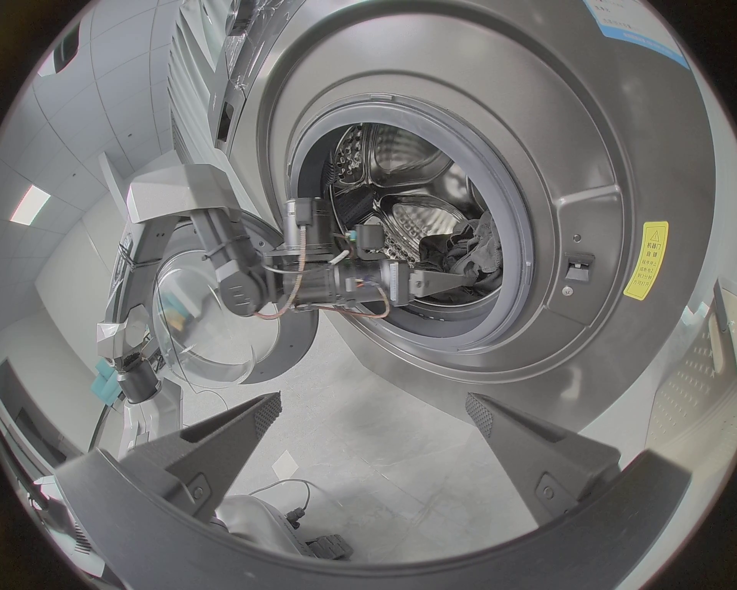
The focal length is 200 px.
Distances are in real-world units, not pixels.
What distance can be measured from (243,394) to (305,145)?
1.086 m

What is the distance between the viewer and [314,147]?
17.7 cm

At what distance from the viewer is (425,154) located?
35.9cm

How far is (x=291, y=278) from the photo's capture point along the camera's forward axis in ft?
0.697

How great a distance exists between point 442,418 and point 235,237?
0.581 m

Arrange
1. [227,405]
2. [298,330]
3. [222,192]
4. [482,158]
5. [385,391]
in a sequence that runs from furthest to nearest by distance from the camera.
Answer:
[227,405] → [385,391] → [298,330] → [222,192] → [482,158]

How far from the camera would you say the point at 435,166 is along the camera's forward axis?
14.21 inches

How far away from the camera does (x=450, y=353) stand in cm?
27.4

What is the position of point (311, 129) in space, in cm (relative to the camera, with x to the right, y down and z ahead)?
(-5.6, -16.2, 15.6)

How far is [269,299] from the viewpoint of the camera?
0.222m

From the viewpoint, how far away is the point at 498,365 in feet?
0.707

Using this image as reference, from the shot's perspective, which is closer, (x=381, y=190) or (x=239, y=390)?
(x=381, y=190)

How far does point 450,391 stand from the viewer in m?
0.349

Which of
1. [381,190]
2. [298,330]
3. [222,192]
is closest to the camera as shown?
[222,192]

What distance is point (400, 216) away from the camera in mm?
530

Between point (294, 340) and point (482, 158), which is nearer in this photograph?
point (482, 158)

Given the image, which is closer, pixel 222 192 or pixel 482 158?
pixel 482 158

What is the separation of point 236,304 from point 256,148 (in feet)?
0.735

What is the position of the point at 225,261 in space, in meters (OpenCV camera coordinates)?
(-0.160, -0.037, 0.193)

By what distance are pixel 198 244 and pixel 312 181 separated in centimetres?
24.7

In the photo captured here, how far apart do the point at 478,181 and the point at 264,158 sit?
289 mm

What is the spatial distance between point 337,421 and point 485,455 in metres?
0.435

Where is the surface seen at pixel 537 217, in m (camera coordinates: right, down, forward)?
(0.108, -0.049, 0.099)
